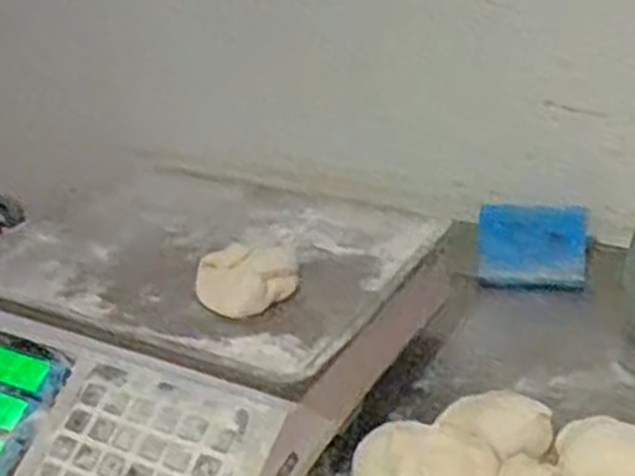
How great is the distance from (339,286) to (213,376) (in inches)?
4.83

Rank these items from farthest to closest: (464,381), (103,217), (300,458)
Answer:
(103,217) → (464,381) → (300,458)

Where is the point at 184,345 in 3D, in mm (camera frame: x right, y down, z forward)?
(-90, 72, 587)

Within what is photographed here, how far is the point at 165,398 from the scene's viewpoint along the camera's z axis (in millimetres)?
572

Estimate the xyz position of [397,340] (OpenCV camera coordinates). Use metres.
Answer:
(0.060, 0.077, 0.653)

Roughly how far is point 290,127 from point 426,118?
13.6 centimetres

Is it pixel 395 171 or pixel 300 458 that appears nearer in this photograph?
pixel 300 458

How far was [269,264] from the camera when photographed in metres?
0.640

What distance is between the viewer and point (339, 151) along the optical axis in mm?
880

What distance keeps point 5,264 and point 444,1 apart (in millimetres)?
472

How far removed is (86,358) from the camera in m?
0.610

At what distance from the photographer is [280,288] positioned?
0.627 meters

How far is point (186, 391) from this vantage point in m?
0.570

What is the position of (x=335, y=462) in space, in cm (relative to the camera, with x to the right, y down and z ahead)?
(1.3, 16.3, 63.0)

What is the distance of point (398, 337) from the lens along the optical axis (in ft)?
2.140

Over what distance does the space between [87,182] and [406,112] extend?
1.051ft

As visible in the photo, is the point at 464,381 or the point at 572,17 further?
the point at 572,17

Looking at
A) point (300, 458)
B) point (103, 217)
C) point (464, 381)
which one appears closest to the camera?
point (300, 458)

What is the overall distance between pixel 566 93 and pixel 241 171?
1.078 ft

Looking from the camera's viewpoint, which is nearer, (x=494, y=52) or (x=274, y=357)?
(x=274, y=357)

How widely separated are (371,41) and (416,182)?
0.149 meters

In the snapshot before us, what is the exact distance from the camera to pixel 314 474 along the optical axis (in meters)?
0.610

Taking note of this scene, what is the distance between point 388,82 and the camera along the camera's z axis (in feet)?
2.848
